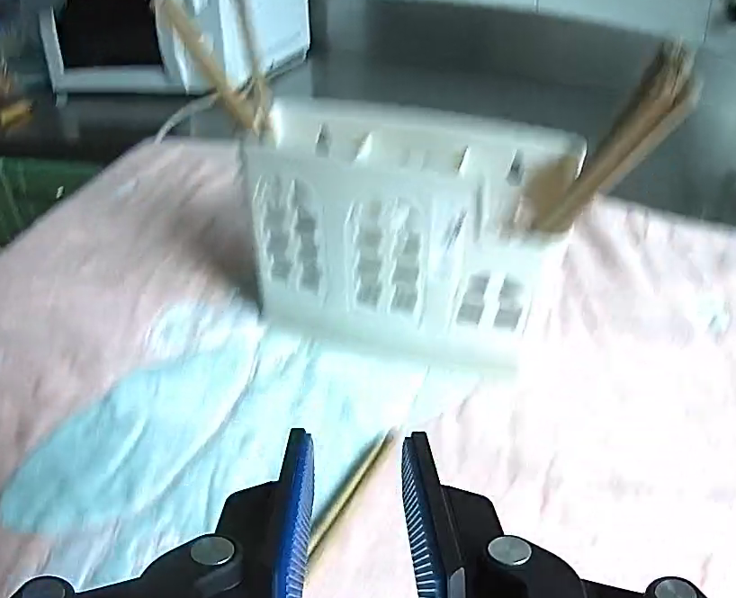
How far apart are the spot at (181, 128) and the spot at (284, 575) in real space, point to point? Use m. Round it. 0.73 metres
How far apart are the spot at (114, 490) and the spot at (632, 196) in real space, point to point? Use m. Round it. 0.58 metres
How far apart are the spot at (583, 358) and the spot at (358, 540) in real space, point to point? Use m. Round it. 0.20 metres
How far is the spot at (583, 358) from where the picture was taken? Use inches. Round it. 14 inches
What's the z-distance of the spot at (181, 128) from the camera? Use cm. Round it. 71 centimetres
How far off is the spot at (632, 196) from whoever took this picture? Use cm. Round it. 57 centimetres
